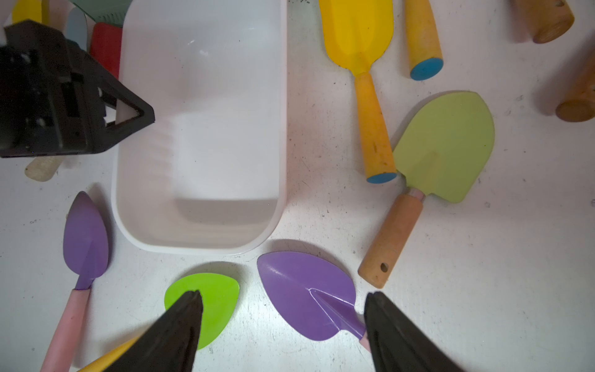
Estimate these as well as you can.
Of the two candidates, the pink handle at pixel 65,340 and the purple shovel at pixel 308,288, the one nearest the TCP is the purple shovel.
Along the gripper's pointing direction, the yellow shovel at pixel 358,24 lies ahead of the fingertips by 8.2 inches.
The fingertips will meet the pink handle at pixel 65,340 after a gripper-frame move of 10.0 inches to the left, 6.5 inches down and 2.9 inches forward.
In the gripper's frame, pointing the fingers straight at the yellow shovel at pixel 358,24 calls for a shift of 2.9 inches to the right and 5.2 inches up.
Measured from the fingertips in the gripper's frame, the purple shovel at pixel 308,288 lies 0.8 inches to the right, 3.6 inches down and 3.2 inches forward.
